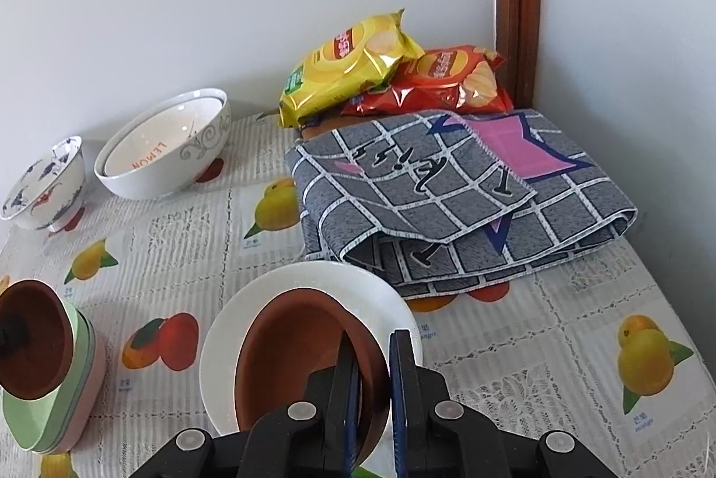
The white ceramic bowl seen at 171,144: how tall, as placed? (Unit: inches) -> 2.7
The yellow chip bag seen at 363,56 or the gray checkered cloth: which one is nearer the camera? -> gray checkered cloth
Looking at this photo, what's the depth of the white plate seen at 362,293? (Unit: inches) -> 8.2
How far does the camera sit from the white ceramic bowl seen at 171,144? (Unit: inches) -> 17.3
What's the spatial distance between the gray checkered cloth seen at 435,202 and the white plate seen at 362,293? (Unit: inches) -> 4.3
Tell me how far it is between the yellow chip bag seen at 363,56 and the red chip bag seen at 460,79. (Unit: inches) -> 4.2
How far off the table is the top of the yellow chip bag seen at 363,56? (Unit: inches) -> 4.7
